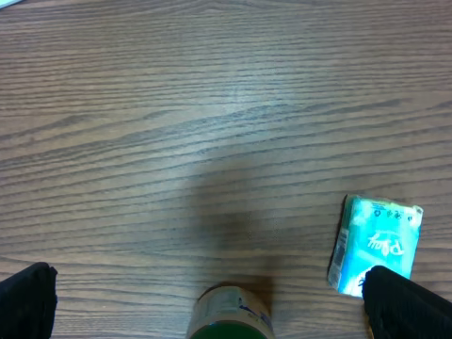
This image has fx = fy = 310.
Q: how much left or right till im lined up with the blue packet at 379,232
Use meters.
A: Right: 0.117 m.
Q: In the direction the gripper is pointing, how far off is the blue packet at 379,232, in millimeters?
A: 112 mm.
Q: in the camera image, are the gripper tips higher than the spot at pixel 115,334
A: Yes.
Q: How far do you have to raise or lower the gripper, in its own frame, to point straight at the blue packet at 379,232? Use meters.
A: Down: 0.064 m.
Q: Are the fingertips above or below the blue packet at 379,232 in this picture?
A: Below.
